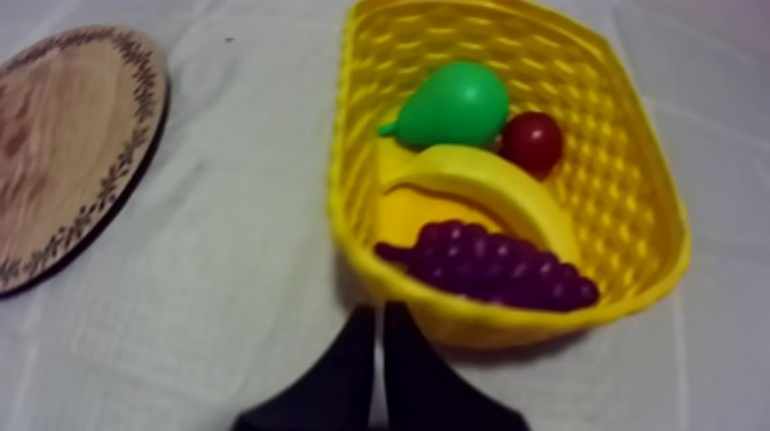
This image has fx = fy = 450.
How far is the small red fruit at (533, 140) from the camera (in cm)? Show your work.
Physical size ≈ 4.5 cm
Edges: (507, 124), (561, 158)
Apparent size = √((561 - 507)² + (158 - 124)²) = 64 px
Distance from the camera = focal length × physical size / apparent size = 450 × 4.5 / 64 = 31.6 cm
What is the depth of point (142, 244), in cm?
26.3
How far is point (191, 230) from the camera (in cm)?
27.3
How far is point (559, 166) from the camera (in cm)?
30.6
